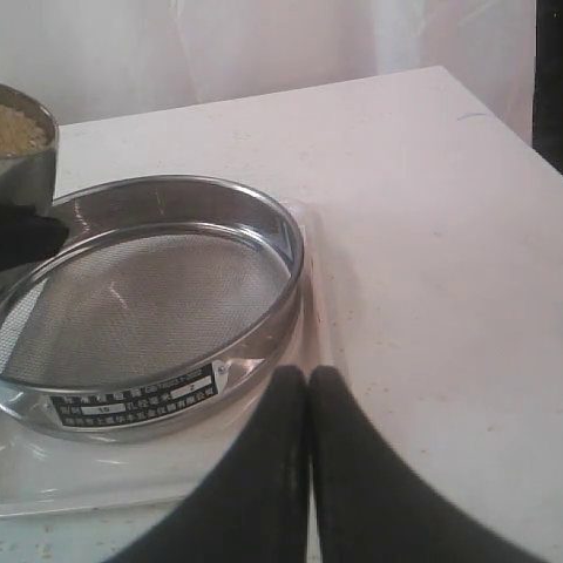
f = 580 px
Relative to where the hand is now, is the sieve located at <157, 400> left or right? left
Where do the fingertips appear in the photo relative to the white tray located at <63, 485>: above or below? In the photo, the fingertips are above the white tray located at <63, 485>.
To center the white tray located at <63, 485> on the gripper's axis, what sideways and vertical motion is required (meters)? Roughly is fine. Shift 0.12m to the left and 0.14m down.
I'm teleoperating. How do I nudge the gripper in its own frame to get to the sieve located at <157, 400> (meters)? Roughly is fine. Move the gripper 0.07m to the left, 0.09m down and 0.15m forward.
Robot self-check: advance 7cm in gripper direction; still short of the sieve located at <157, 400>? yes
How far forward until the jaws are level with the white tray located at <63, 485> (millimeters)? Approx. 136mm.
